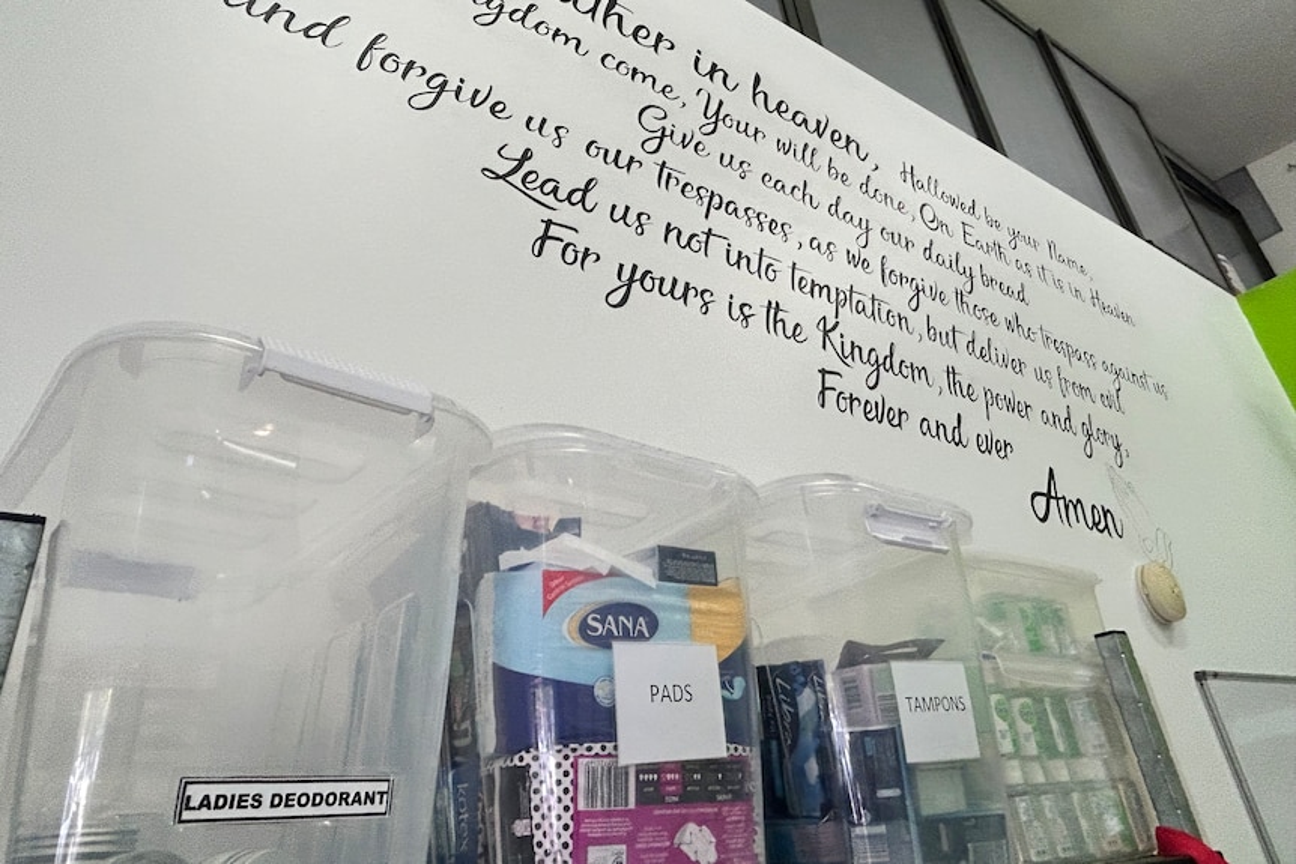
<question>Longest visible extent of the white label on container at x=281, y=798 (inches)?</question>
<answer>5.3 inches</answer>
<question>I want the one farther from the camera, the blue and white sanitary pad packet or the white label on container at x=281, y=798.</question>
<answer>the blue and white sanitary pad packet</answer>
<question>The blue and white sanitary pad packet at x=576, y=649 is how far from the white label on container at x=281, y=798 (inches)?</question>
<answer>8.9 inches</answer>
